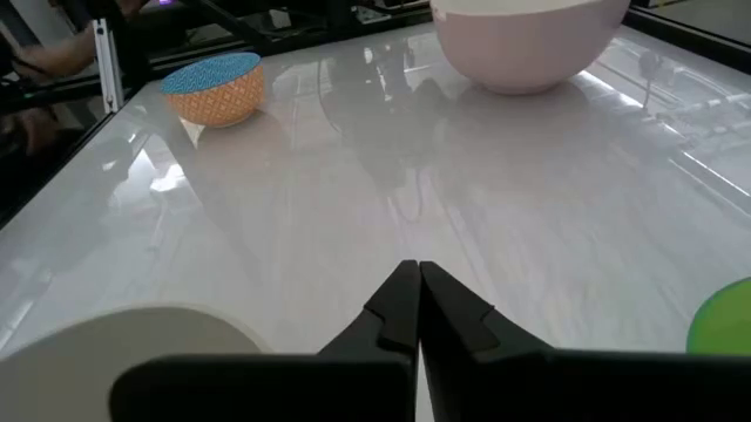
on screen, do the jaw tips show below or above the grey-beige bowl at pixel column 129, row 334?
above
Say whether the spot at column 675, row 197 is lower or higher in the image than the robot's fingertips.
higher
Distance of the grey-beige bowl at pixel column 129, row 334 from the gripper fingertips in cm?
14.2
